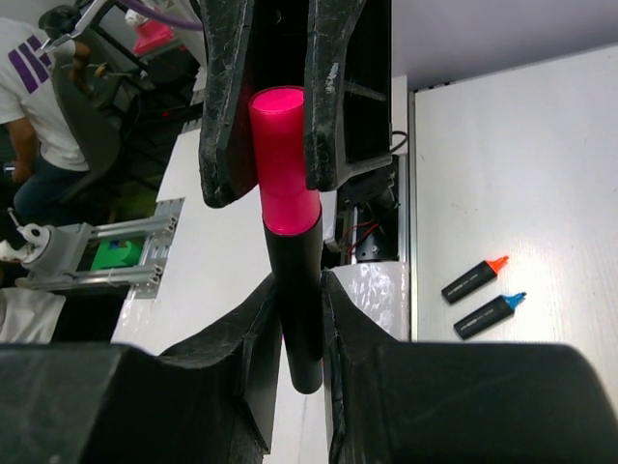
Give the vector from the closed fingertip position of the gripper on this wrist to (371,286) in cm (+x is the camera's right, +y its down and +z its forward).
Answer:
(8.7, 6.8, 42.6)

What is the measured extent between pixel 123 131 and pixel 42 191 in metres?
0.979

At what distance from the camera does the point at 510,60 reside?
0.695 m

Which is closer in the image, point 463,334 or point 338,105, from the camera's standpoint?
point 338,105

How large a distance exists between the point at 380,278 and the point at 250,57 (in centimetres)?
50.6

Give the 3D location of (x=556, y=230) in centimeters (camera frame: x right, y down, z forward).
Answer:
(32.4, 0.2, 50.9)

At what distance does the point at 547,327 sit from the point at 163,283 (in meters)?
0.673

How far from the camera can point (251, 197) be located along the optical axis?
77.9 cm

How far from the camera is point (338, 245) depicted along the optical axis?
639mm

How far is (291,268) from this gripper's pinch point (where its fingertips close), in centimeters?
4.5

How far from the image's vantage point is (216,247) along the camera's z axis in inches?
29.70

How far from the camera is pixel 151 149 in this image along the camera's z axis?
8.328 ft

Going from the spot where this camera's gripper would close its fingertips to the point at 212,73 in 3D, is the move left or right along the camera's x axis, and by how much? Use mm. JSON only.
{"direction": "left", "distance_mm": 19}

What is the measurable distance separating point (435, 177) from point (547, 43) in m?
0.320

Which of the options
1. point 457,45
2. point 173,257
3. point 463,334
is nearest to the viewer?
point 463,334

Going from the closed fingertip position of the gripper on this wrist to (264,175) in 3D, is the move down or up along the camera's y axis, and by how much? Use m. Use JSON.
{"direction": "up", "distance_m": 0.031}

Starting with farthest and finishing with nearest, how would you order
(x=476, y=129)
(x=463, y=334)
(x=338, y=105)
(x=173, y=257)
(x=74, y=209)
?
(x=74, y=209) > (x=173, y=257) > (x=476, y=129) > (x=463, y=334) > (x=338, y=105)

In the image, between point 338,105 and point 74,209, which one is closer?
point 338,105

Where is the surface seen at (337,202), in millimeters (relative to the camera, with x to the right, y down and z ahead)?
(36, -48, 681)

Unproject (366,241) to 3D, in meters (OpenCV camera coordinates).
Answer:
(0.079, 0.019, 0.616)

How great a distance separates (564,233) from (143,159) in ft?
8.350

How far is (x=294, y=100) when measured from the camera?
82 millimetres

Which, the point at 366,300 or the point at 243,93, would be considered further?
the point at 366,300

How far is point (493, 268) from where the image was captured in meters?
0.512

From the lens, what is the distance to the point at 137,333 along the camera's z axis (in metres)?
0.739

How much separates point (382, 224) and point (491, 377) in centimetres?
59.1

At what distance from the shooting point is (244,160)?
3.37 inches
